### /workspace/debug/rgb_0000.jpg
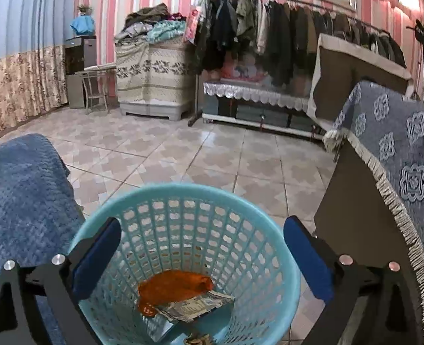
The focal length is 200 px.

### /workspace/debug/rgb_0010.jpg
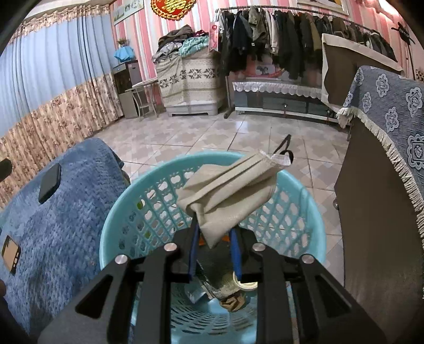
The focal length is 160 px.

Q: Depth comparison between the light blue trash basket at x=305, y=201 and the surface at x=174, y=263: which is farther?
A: The light blue trash basket at x=305, y=201
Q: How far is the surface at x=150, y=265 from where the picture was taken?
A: 0.2 feet
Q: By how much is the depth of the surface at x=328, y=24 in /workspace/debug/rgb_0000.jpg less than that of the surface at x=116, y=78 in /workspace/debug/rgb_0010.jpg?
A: 3.1 feet
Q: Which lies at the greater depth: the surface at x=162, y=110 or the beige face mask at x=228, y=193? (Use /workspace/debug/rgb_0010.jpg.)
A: The surface at x=162, y=110
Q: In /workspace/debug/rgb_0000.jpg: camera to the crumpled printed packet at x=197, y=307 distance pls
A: 1.0 feet
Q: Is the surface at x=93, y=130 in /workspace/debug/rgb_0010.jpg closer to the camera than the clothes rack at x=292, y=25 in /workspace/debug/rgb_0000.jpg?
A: No
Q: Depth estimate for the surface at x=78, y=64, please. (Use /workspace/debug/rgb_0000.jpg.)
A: 6.5 feet
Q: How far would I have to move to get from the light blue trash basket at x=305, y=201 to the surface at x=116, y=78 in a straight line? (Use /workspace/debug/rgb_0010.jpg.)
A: 10.3 feet
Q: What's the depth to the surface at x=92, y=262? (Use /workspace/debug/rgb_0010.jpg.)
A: 0.4 feet
